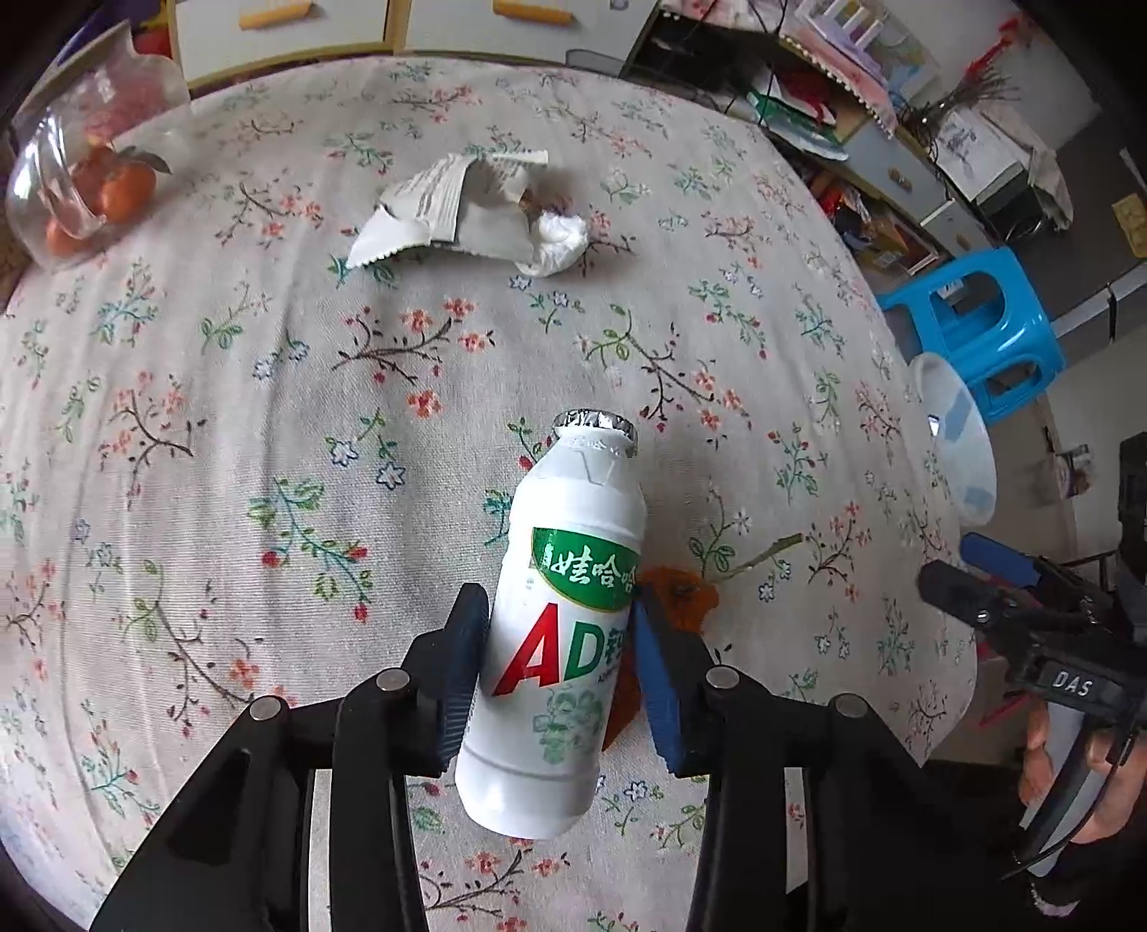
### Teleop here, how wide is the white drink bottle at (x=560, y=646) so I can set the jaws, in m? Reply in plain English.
The span of the white drink bottle at (x=560, y=646) from edge to edge is 0.031 m.

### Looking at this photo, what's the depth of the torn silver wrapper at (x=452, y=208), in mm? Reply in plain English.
The camera is separated from the torn silver wrapper at (x=452, y=208) by 145 mm.

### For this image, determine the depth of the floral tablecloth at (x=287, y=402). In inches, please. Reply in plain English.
Relative to the camera, the floral tablecloth at (x=287, y=402) sits at a depth of 5.2 in.

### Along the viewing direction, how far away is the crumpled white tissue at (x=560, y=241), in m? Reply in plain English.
The estimated depth of the crumpled white tissue at (x=560, y=241) from the camera is 0.170 m.

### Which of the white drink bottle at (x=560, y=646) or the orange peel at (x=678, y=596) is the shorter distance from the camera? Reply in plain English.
The white drink bottle at (x=560, y=646) and the orange peel at (x=678, y=596) differ in depth, and the closer of them is the white drink bottle.

